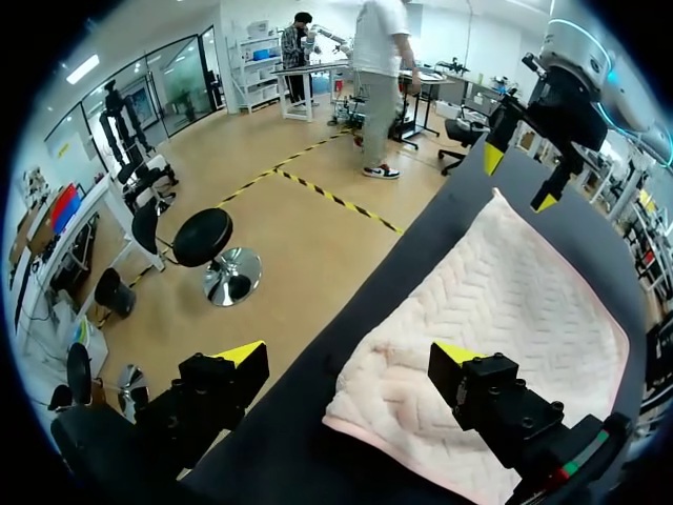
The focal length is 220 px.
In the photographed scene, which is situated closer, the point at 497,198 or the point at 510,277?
the point at 510,277

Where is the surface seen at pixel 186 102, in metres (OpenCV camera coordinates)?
(-3.261, -3.265, 2.748)

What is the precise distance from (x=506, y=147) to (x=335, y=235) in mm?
1148

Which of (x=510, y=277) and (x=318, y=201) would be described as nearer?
(x=510, y=277)

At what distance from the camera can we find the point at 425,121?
2.181m

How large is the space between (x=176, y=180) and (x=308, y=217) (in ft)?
5.847

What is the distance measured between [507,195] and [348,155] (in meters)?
1.755

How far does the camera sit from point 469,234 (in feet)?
0.763

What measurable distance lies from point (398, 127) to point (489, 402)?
2.533 m

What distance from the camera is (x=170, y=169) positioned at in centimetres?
168.4

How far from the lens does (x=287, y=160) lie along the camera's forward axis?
1816 mm

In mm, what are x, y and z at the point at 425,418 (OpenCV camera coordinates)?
(55, 109, 120)

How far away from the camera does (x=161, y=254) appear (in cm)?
123.5

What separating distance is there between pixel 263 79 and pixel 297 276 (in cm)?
381.9

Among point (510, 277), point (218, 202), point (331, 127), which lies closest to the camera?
point (510, 277)

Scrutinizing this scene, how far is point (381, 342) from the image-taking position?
0.140m

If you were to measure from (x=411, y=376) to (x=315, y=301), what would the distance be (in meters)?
0.961

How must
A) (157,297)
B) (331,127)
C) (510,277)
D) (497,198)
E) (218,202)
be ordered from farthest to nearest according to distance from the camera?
(331,127)
(218,202)
(157,297)
(497,198)
(510,277)

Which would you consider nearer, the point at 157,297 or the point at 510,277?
the point at 510,277

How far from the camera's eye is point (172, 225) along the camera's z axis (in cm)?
143.0

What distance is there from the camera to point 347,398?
4.20 inches

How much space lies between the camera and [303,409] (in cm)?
15.3

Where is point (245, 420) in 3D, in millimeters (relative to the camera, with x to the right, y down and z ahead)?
(-88, 138, 143)
